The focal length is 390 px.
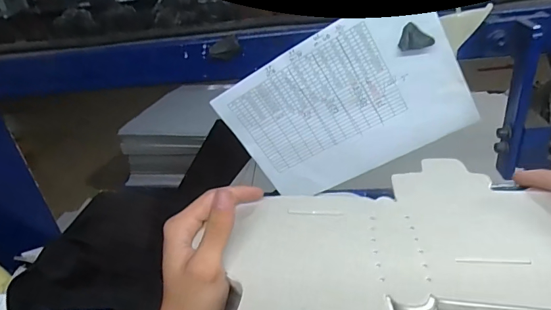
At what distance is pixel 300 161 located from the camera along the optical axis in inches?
22.21

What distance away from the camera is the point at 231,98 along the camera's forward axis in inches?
20.04

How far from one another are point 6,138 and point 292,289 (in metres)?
0.60

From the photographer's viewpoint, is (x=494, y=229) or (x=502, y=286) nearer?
(x=502, y=286)

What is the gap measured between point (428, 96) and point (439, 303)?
0.31 meters

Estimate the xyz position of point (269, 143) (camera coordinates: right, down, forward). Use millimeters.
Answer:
(-8, -16, 551)

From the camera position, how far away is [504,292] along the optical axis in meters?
0.25

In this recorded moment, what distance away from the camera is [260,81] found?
50.1 cm

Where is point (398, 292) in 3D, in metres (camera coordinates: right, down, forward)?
(0.083, 0.093, 0.260)

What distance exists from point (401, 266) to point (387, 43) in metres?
0.29

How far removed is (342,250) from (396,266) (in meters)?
0.04

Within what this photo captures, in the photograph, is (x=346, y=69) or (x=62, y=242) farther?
(x=346, y=69)

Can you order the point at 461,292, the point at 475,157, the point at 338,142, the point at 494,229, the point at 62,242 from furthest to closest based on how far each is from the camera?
the point at 475,157 → the point at 338,142 → the point at 62,242 → the point at 494,229 → the point at 461,292

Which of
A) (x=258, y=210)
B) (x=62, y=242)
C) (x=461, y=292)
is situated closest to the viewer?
(x=461, y=292)

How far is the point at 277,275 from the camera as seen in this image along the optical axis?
0.28 metres

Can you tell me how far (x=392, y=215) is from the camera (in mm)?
323

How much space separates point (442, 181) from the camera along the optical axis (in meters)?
0.35

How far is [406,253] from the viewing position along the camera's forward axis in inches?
11.35

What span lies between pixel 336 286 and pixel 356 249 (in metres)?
0.04

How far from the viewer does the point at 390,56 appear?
47.9 cm

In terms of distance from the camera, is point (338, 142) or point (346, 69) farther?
point (338, 142)

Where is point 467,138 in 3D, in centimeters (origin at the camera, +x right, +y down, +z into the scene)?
(38.0, -3.3, 76.3)

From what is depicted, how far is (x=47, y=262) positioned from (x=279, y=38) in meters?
0.37
